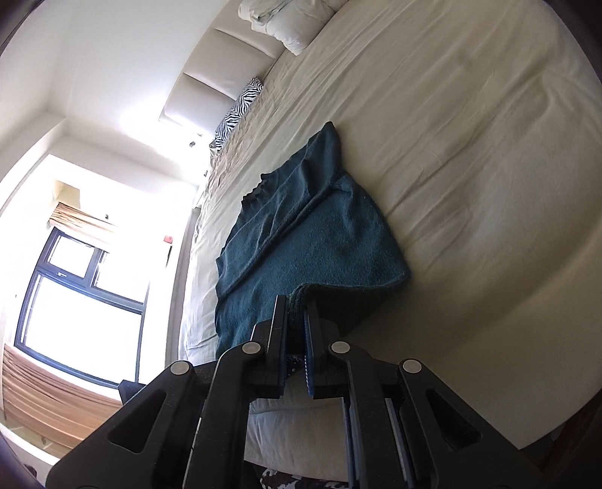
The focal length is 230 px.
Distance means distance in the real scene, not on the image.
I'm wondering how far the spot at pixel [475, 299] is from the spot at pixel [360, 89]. The segment joining the spot at pixel [360, 89] and the spot at pixel [475, 299] has a length of 41.9 cm.
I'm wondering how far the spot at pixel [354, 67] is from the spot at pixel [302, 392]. The segment joining the spot at pixel [302, 392] and the spot at pixel [354, 67] has a length of 64.5 cm.
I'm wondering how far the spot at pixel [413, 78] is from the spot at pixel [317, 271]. The segment joining the spot at pixel [317, 271] and the spot at pixel [413, 78] has a length of 34.4 cm.
